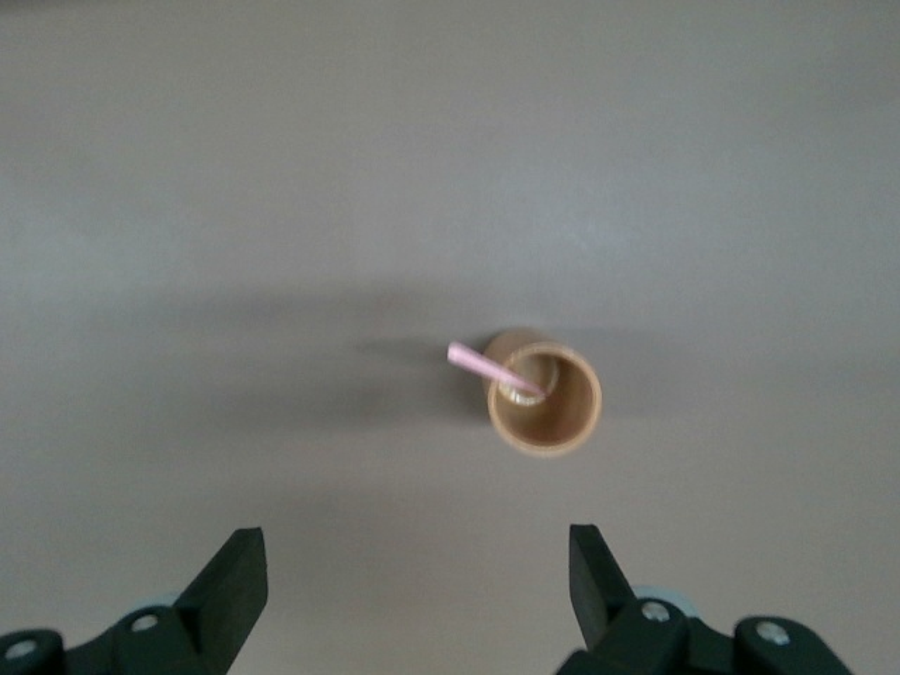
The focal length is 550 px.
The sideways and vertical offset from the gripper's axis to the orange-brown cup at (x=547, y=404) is 0.10 meters right and 0.03 meters down.
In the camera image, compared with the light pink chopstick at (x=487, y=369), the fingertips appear lower.
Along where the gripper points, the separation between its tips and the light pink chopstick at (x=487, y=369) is 0.20 meters.
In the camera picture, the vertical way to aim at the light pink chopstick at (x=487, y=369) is up.
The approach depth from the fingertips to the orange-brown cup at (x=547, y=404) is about 0.32 meters.
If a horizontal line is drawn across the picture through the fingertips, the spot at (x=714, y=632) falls below it.
